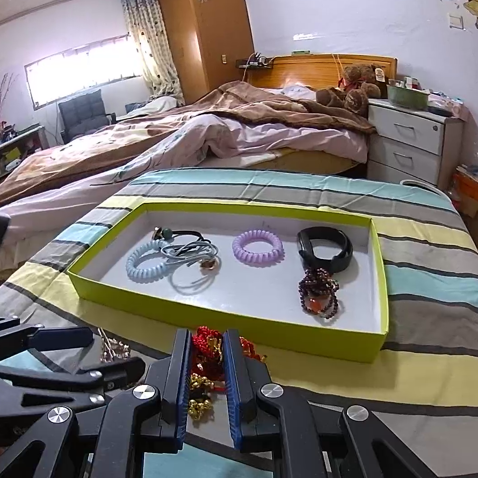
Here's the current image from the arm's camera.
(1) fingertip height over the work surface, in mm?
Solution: 64 millimeters
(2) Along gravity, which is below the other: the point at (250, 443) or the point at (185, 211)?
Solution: the point at (185, 211)
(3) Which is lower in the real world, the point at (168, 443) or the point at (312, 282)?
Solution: the point at (312, 282)
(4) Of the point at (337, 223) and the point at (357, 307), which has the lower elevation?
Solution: the point at (357, 307)
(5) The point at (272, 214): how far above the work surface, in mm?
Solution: 22 millimeters
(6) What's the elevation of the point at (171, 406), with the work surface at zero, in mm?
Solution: 100 millimeters
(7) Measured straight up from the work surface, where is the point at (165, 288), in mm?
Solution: 0 millimeters
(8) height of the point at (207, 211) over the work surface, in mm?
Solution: 20 millimeters
